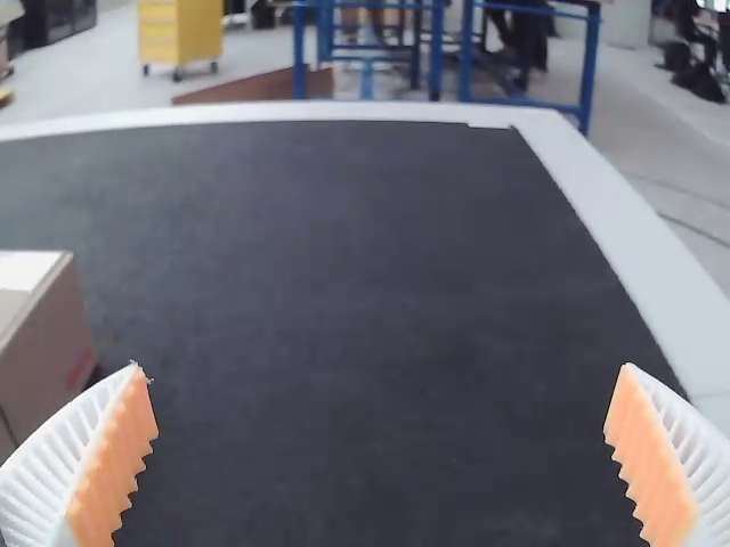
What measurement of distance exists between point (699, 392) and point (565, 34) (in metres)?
6.417

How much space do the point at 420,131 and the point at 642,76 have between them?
17.818 feet

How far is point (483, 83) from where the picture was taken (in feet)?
12.363

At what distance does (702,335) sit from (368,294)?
297 mm

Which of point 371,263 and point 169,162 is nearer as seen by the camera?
point 371,263

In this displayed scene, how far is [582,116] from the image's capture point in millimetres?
2996

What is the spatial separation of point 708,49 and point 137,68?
5.156 meters

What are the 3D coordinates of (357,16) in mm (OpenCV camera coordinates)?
(-126, -2131, 4536)

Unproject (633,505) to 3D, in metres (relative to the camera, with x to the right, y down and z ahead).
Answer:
(0.147, 0.124, 0.307)

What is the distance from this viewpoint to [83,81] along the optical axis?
405.3cm

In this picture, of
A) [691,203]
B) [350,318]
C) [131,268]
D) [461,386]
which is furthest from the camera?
[691,203]

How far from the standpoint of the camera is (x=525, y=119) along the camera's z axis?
102.3cm

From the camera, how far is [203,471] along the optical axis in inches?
13.18

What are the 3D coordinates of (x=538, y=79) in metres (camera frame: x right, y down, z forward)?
(1.231, -1.552, 4.316)

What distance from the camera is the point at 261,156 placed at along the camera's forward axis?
2.568ft

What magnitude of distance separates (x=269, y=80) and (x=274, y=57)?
1.823 meters

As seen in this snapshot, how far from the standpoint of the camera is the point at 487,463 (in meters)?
0.344

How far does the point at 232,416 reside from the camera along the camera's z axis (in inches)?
14.78

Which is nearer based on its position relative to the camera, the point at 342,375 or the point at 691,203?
the point at 342,375

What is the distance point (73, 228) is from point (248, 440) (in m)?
0.383

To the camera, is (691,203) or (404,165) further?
(691,203)

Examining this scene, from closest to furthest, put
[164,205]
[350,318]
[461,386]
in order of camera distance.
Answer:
1. [461,386]
2. [350,318]
3. [164,205]

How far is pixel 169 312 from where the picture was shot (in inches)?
18.64
